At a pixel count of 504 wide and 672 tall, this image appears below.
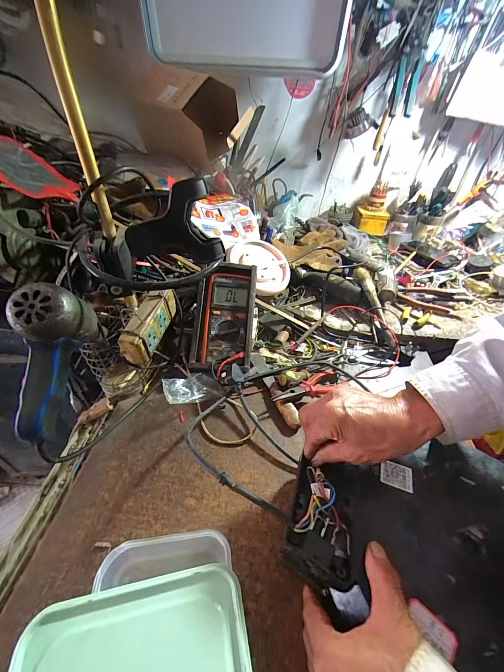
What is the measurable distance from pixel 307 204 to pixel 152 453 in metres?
0.858

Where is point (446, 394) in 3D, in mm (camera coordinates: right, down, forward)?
(187, 56, 268)

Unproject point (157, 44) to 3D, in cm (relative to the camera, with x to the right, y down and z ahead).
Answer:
(-24.9, -76.5, 73.1)

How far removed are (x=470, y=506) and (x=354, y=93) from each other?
35.36 inches

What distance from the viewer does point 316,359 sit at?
561 millimetres

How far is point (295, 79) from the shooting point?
71.4 centimetres

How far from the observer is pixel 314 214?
98.0 cm

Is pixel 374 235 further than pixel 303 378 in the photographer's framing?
Yes

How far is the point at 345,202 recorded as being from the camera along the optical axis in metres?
0.928

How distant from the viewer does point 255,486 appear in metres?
0.378

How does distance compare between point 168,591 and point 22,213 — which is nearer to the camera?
point 168,591

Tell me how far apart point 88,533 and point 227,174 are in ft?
2.525

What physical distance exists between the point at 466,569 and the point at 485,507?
0.230 feet

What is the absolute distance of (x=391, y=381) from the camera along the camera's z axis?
1.799ft

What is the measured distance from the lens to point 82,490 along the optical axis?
355 mm

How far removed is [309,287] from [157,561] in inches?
23.34

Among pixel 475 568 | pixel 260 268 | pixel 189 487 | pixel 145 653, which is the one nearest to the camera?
pixel 145 653

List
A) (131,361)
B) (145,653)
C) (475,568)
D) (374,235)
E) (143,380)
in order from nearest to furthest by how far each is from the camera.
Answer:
(145,653) < (475,568) < (131,361) < (143,380) < (374,235)

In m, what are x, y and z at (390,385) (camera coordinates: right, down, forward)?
(0.271, 0.098, 0.543)

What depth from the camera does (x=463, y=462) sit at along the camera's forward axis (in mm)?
331

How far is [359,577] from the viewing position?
0.834 ft

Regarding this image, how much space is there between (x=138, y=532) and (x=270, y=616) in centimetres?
16.9

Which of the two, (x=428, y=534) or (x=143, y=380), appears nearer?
(x=428, y=534)
